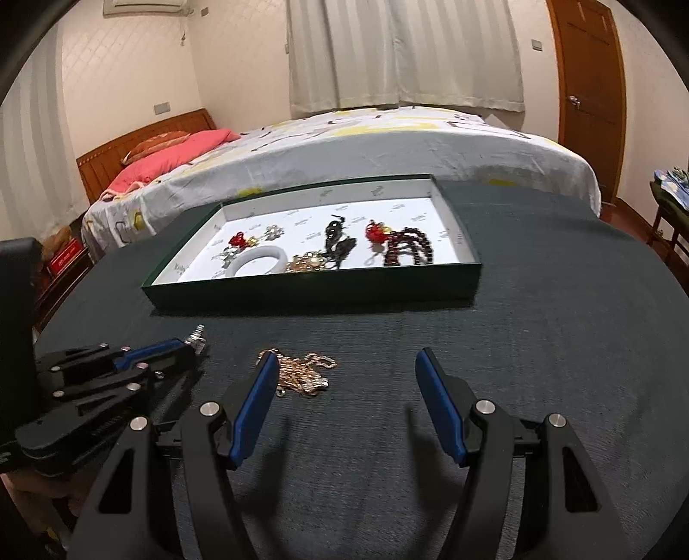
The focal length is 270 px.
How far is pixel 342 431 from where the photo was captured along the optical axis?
5.21 inches

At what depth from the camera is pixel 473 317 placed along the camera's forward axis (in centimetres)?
17.8

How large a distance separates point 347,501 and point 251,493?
54 millimetres

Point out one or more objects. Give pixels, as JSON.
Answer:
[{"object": "gold chain", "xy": [303, 372]}]

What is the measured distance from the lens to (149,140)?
1003 millimetres

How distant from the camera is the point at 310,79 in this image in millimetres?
1424

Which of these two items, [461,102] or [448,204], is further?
[461,102]

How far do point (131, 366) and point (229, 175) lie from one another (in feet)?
1.973

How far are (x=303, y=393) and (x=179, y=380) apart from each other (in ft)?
0.353

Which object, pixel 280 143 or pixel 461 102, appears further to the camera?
pixel 461 102

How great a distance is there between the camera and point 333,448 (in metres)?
0.125

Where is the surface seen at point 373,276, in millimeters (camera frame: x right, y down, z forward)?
(18, -9, 183)

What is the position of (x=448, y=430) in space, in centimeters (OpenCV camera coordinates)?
(3.2, 4.4, 7.0)

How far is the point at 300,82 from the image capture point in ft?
4.741

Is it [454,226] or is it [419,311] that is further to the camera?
[454,226]

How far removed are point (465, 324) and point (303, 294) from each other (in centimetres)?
12.3

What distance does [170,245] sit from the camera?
1.249ft

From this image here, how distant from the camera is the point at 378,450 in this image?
4.77 inches
